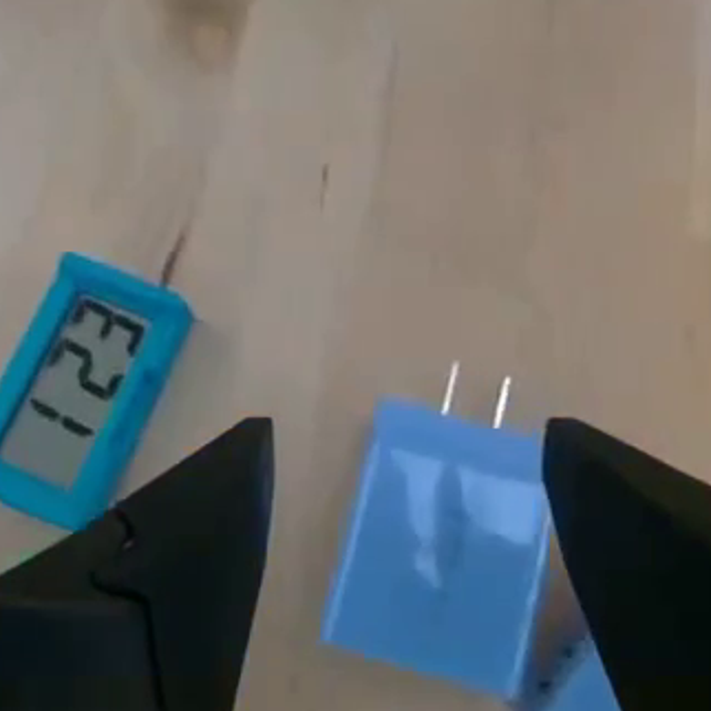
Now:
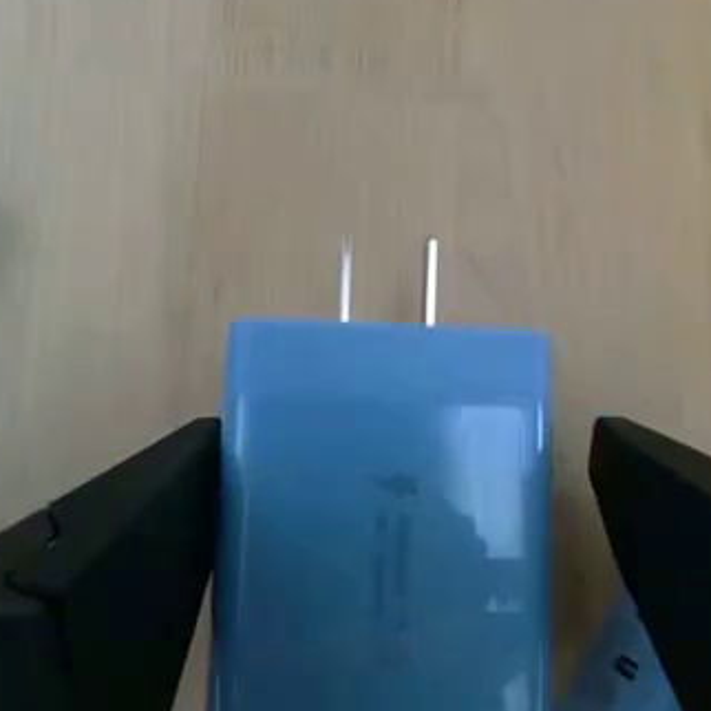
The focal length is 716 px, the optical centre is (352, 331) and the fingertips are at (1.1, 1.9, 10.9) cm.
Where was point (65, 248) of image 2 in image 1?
[256, 362]
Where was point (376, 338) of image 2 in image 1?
[461, 430]
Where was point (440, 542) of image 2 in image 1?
[480, 552]
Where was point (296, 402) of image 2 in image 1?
[408, 459]
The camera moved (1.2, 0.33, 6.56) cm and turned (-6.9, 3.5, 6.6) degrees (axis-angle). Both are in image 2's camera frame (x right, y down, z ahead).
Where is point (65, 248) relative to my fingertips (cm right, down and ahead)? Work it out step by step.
Match in image 1: (256, 362)
Lens distortion: small
Without the rotation = (256, 362) rotated by (6.9, -3.5, -6.6) degrees = (210, 289)
Parallax in x = 210 - 65 = 145 px
Pixels from centre = 210 - 352 = -142 px
Depth = (focal length * move right - pixels from centre * move ahead) / parallax = (716 * 1.2 - (-142) * 6.56) / 145 = (859.2 - (-931.52)) / 145 = 1790.72 / 145 = 12.3 cm
Right of the camera = (x - centre x) * depth / focal length = (65 - 352) * 12.3 / 716 = -4.9 cm
Down from the camera = (y - centre y) * depth / focal length = (248 - 331) * 12.3 / 716 = -1.4 cm
From the fingertips = (right, down, depth) - fingertips = (-4.9, -1.4, 12.3) - (1.1, 1.9, 10.9) = (-6.0, -3.3, 1.4) cm
Between the fingers? no
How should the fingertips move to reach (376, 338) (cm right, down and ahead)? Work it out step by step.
Match in image 1: (461, 430)
Lens distortion: small
Without the rotation = (461, 430) rotated by (6.9, -3.5, -6.6) degrees = (421, 332)
Parallax in x = 421 - 376 = 45 px
Pixels from centre = 421 - 352 = 69 px
Depth = (focal length * move right - pixels from centre * move ahead) / parallax = (716 * 1.2 - 69 * 6.56) / 45 = (859.2 - 452.64) / 45 = 406.56 / 45 = 9.0 cm
Right of the camera = (x - centre x) * depth / focal length = (376 - 352) * 9.0 / 716 = 0.3 cm
Down from the camera = (y - centre y) * depth / focal length = (338 - 331) * 9.0 / 716 = 0.1 cm
From the fingertips = (right, down, depth) - fingertips = (0.3, 0.1, 9.0) - (1.1, 1.9, 10.9) = (-0.8, -1.8, -1.9) cm
Between the fingers? no
